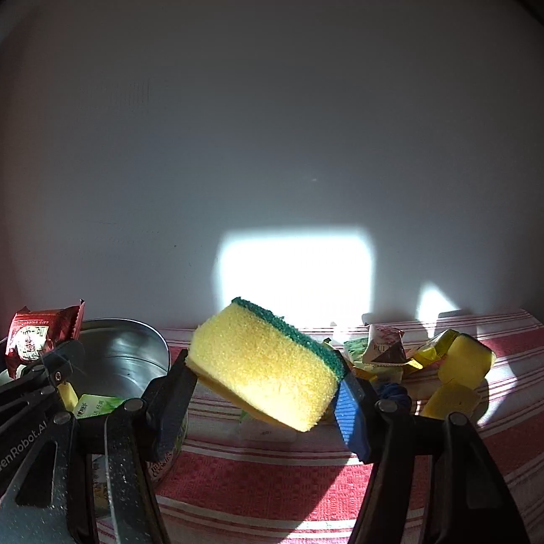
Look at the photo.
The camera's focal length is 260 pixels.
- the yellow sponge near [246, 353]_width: 3.6 cm
